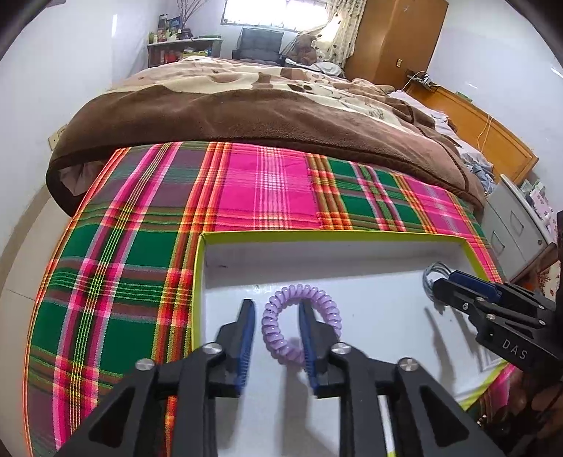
**Question:** what's the real distance point [434, 196] to point [279, 252]
I need it in centimetres. Leave out the unit.
**Answer:** 31.9

**Question:** In three-dimensional space, how far apart are point [415, 86] and point [330, 67] (centimetres)? Leave out the unit.
**Answer:** 92.7

**Question:** What's the camera depth reading for point [330, 67] (centimetres)? Leave out the unit.
**Answer:** 197.3

**Question:** Measure the straight-line distance from point [438, 95] to point [153, 103]. I need it in centimetres. Leave out the unit.
**Answer:** 206.8

**Question:** Figure out the depth difference between point [438, 95] and the closer point [153, 103]
I need it in centimetres. Leave out the unit.
**Answer:** 85.5

**Question:** Give the depth of point [415, 86] relative to the camera. I need it in centimetres. Leave out the unit.
**Answer:** 155.2

**Question:** Point [279, 252] and point [416, 259]: which one is nearer to the camera?
**Answer:** point [279, 252]

